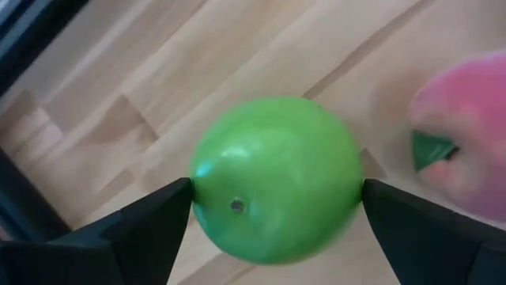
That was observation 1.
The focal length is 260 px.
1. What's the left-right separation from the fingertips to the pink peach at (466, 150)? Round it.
Right: 0.08 m.
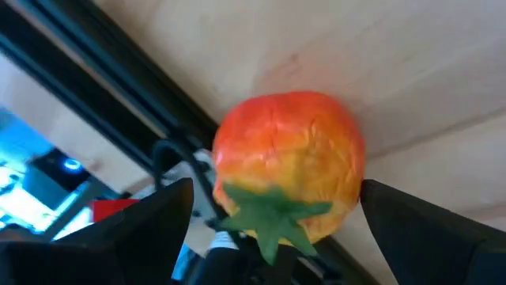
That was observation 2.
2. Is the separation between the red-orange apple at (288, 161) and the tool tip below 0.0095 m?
Nope.
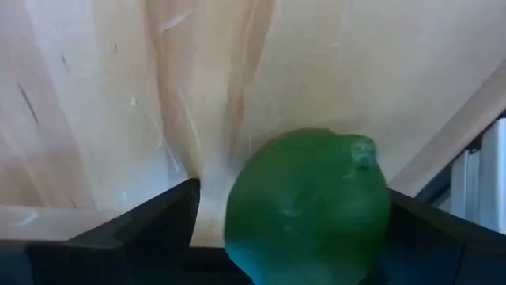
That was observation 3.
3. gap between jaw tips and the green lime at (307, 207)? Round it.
0.04 m.
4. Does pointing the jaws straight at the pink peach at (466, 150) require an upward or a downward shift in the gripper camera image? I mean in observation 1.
Up.
